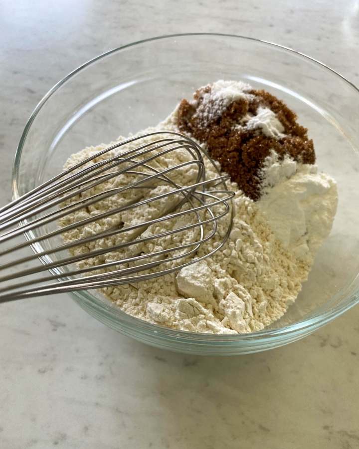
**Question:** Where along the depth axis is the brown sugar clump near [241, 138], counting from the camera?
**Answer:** Depth: 0.417 m.

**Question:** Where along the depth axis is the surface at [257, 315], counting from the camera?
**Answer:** Depth: 0.383 m.

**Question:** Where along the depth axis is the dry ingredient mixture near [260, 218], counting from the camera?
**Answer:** Depth: 0.409 m.

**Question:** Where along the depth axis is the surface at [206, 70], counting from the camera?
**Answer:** Depth: 0.485 m.

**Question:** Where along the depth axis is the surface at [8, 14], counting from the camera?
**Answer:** Depth: 0.546 m.

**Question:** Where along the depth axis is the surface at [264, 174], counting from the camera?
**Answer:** Depth: 0.409 m.

